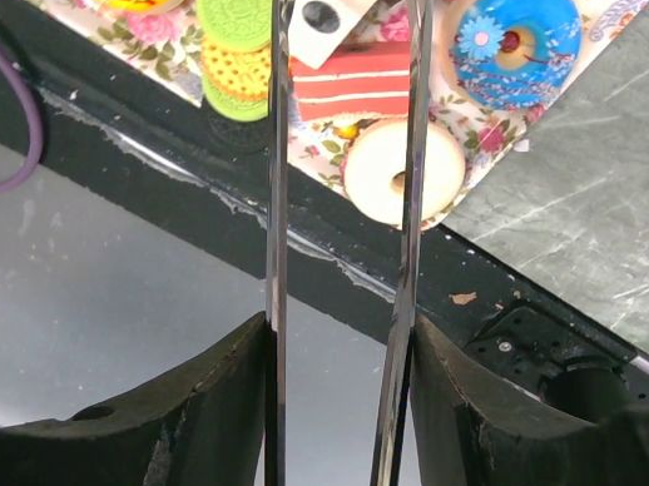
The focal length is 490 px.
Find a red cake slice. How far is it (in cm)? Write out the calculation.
Location: (348, 82)
Edge pixels: (350, 46), (353, 118)
Size in the image = sqrt((353 - 350)**2 + (118 - 46)**2) = 72 px
Physical size ~ 3.6 cm
Distance from the camera = focal length * physical size / size in the image = 490 * 3.6 / 72 = 24.5 cm
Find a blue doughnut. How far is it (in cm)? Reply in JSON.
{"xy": [518, 38], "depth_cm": 25.1}
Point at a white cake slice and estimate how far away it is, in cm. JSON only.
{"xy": [328, 11], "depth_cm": 21.3}
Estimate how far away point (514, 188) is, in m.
0.319
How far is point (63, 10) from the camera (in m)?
0.266
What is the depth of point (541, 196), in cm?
32.1
